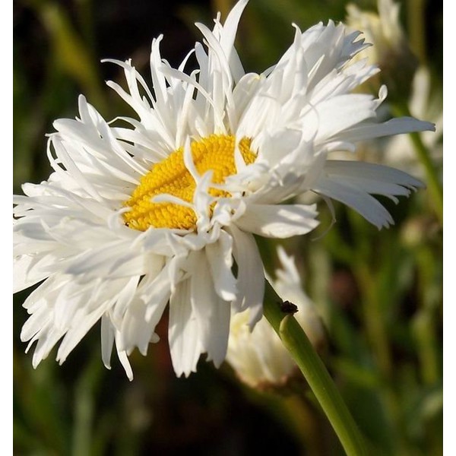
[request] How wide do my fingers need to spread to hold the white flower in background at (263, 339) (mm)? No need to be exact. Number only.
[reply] 27
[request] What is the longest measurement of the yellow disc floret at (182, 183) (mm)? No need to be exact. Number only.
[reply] 28
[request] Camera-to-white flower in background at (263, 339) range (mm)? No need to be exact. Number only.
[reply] 268
